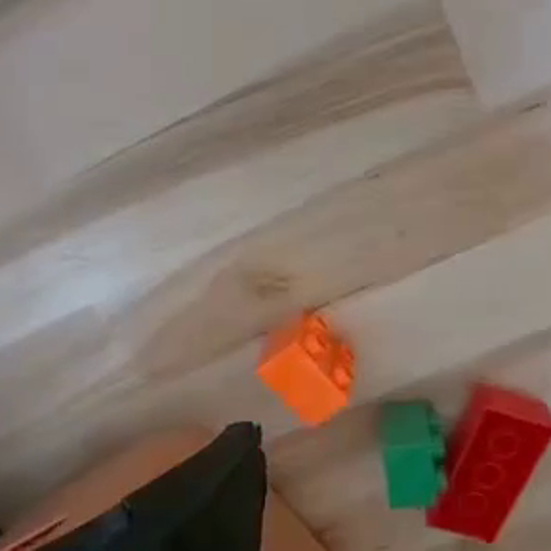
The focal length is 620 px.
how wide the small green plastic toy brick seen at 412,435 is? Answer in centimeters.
It measures about 2.4 centimeters.
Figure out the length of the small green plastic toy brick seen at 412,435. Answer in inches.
around 1.7 inches
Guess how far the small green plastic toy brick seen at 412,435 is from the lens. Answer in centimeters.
I'd estimate 24.4 centimeters.
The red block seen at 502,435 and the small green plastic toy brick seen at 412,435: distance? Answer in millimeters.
Around 36 millimeters.
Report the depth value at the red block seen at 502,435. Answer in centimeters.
Around 24.4 centimeters.
